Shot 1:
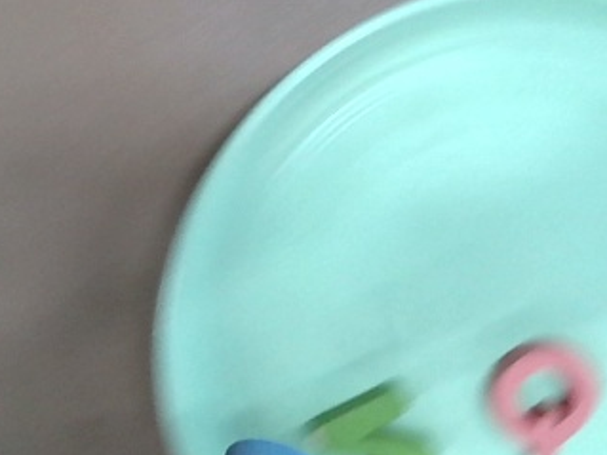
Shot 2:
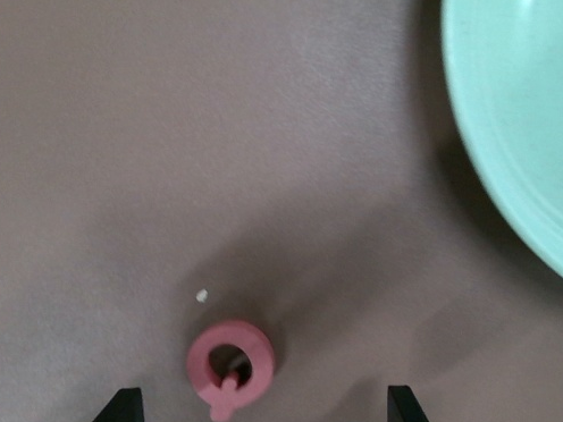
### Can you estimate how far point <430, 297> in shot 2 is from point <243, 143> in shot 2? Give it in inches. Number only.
3.6

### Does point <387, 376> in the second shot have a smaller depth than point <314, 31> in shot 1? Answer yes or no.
Yes.

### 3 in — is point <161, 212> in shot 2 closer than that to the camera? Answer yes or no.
No.

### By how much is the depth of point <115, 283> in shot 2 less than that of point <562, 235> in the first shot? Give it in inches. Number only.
1.9

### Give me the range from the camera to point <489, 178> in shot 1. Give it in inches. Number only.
8.4

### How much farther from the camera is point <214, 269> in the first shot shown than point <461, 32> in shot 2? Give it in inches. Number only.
2.7

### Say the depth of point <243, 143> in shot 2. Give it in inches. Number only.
6.4

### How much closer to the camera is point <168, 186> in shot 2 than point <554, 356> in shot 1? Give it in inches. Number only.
2.1

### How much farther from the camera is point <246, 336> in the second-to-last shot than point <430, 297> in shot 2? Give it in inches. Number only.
2.1

